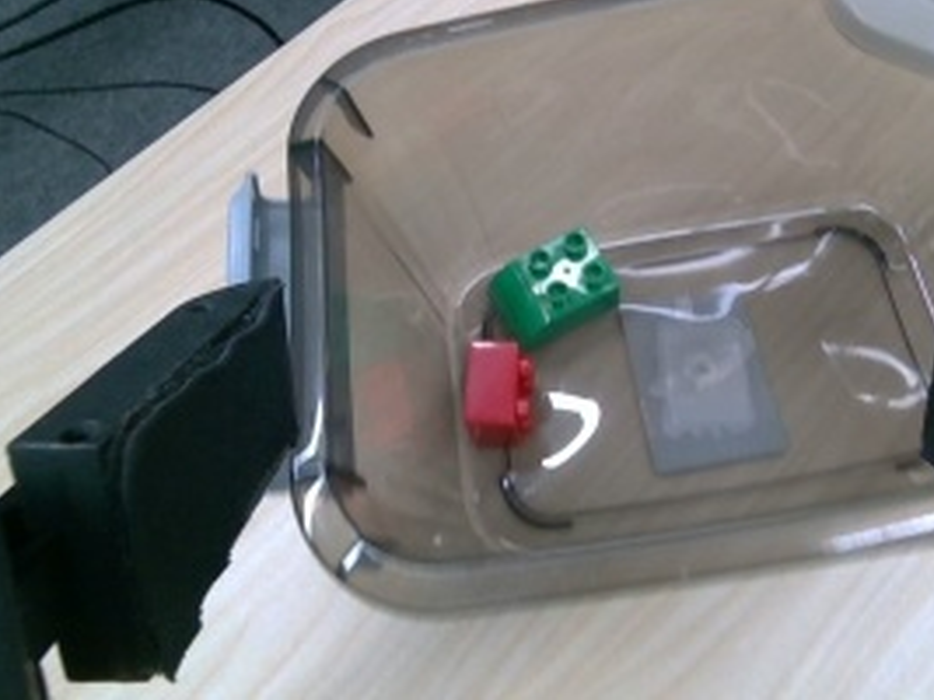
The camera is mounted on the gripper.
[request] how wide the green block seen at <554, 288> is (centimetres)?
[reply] approx. 4.6 centimetres
